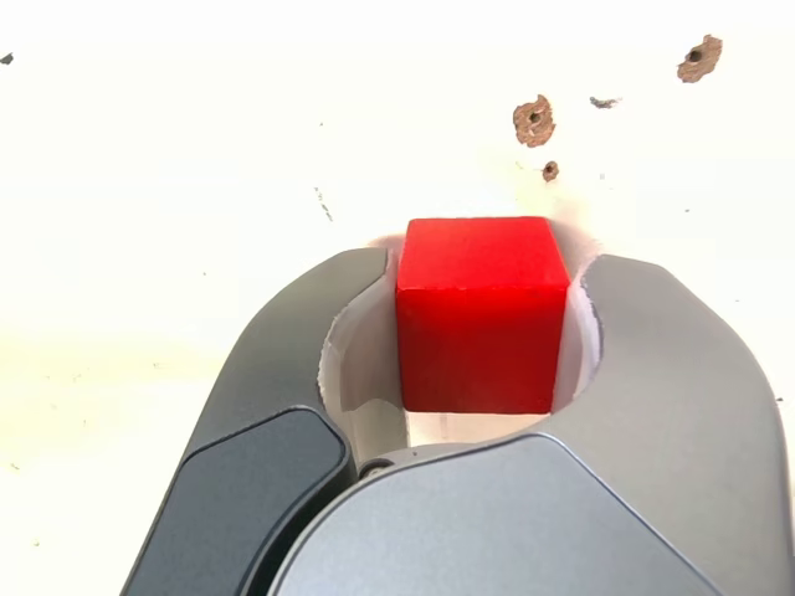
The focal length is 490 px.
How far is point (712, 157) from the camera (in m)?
0.113
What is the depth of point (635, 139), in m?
0.114
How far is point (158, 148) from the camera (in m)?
0.137
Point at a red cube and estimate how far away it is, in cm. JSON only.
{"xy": [478, 311], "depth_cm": 10.4}
